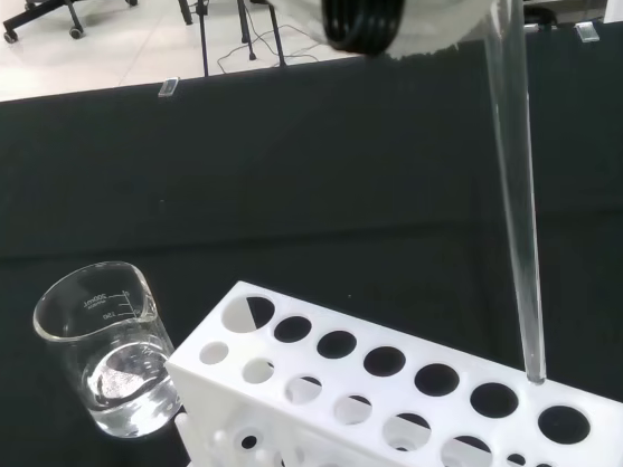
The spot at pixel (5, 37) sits 3.417 m from the camera.
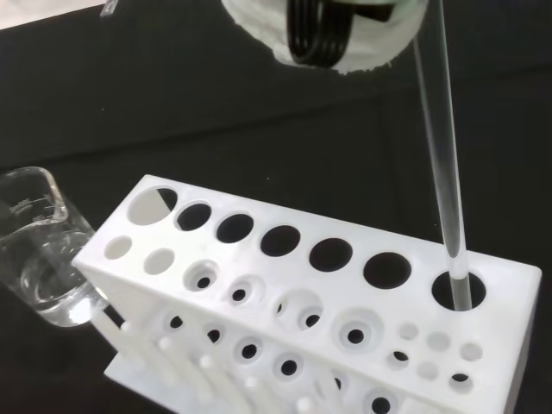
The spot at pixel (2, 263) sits 0.326 m from the camera.
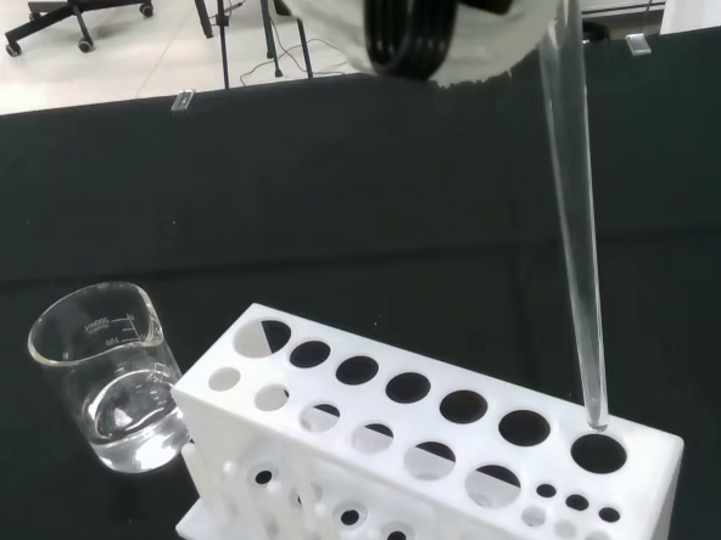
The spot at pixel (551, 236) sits 0.567 m from the camera.
